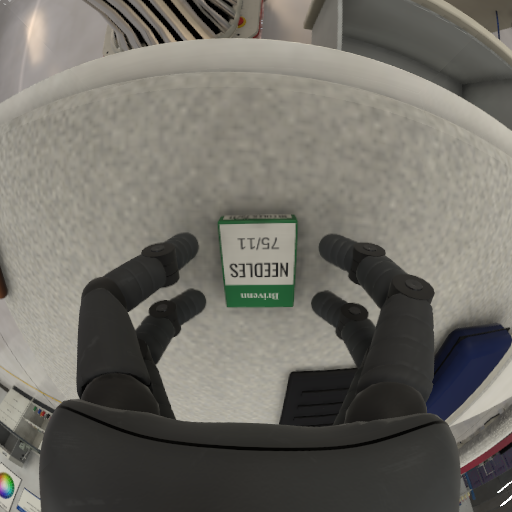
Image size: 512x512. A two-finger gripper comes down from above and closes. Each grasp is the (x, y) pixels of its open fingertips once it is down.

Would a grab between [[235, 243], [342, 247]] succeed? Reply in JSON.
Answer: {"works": false, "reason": "finger_hits_object"}

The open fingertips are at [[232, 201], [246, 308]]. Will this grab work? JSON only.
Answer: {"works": true}

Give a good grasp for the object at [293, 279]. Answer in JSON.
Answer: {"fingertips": [[205, 260], [311, 259]]}

